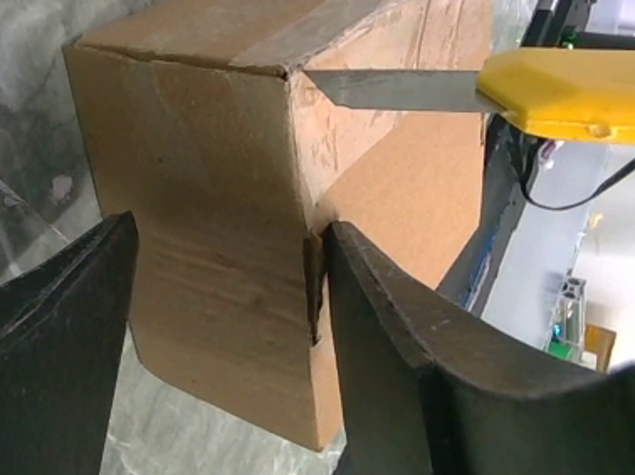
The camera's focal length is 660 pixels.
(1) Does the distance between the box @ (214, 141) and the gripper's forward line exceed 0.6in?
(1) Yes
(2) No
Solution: 1
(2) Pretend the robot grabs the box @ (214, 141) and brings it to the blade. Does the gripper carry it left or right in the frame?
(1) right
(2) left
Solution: 1
